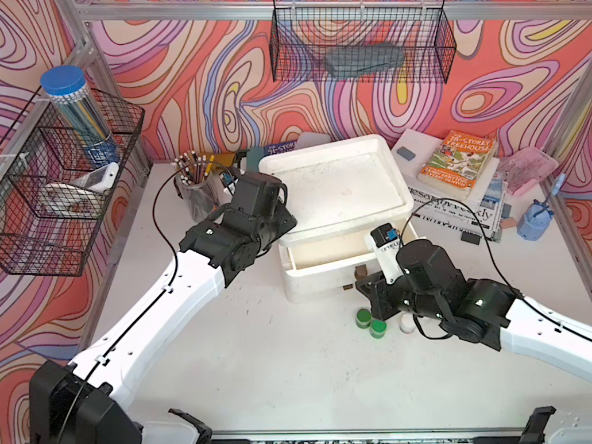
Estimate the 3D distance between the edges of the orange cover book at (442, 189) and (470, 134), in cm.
19.8
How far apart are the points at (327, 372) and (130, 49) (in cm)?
85.3
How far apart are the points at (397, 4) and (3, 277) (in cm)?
92.2
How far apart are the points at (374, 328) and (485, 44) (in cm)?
70.7
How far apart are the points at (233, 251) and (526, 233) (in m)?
0.794
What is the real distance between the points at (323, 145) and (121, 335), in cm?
54.5
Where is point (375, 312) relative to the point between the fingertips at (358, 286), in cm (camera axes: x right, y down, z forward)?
1.9, 2.1, -9.9
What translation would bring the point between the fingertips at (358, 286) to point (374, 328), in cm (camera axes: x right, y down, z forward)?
4.0, 10.8, 10.5
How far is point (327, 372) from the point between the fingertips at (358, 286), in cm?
21.7
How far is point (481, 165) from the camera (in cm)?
103.5
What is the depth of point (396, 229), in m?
0.673
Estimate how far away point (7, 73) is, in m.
0.723
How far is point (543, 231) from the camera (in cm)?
104.1
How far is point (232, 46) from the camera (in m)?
0.998
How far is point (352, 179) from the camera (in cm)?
87.8
